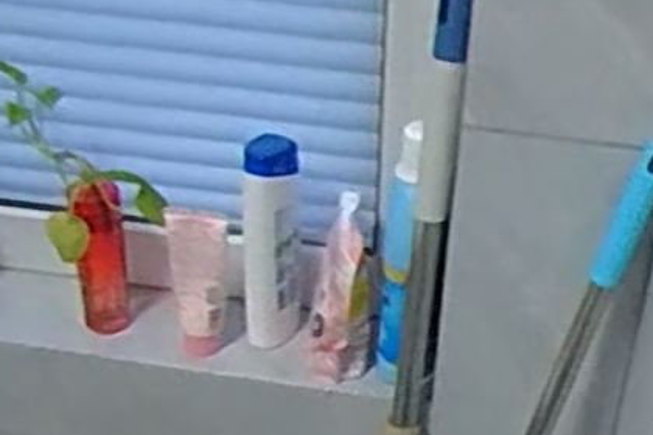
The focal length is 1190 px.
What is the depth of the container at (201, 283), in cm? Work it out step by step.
Edge pixels: (195, 211), (200, 357)
Real size ~ 13.7 cm
Size in pixels = sqrt((200 - 195)**2 + (357 - 211)**2) = 146 px
Depth = focal length * real size / size in pixels = 1190 * 13.7 / 146 = 111.7 cm
